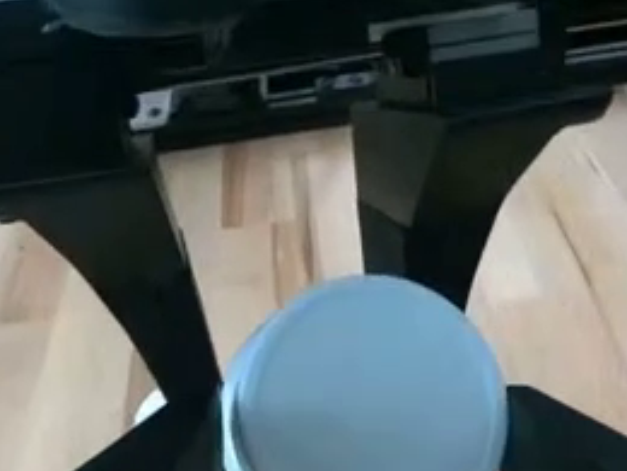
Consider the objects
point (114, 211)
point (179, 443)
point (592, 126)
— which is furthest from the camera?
point (592, 126)

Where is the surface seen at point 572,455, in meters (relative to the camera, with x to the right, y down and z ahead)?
(0.027, 0.023, 0.082)

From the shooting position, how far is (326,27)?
0.431 feet

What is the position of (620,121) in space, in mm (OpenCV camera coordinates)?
(192, -70, 498)

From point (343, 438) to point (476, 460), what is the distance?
0.018 metres

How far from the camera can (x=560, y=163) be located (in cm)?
46.9

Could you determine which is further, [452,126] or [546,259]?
[546,259]

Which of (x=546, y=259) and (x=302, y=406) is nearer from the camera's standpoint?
(x=302, y=406)

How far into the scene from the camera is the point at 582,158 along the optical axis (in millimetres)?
471

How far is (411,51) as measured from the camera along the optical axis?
0.137 metres

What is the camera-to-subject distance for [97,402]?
359 millimetres

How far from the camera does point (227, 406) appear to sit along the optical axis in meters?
0.103

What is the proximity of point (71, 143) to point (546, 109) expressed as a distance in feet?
0.249

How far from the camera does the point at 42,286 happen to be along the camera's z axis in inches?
17.12

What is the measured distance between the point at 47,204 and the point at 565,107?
0.084 metres

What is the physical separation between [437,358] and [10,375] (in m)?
0.325

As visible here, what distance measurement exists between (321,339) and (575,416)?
3.4 cm

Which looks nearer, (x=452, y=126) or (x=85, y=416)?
(x=452, y=126)

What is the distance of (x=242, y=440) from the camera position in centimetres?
10.1

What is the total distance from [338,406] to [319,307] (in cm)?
1.4

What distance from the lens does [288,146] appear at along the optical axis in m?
0.525

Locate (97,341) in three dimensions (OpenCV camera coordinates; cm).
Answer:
(-11.0, 5.4, 39.2)

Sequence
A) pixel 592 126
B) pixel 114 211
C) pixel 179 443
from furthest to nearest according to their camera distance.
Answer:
pixel 592 126 → pixel 114 211 → pixel 179 443
